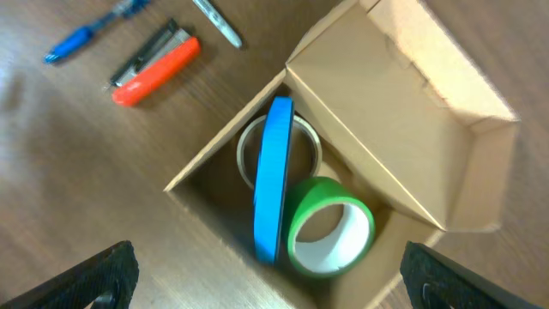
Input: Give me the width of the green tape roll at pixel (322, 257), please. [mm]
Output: 88
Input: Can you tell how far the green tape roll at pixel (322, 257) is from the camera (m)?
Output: 0.294
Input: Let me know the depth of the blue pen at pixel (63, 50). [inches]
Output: 11.2
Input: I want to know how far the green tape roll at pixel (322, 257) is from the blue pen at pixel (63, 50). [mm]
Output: 346
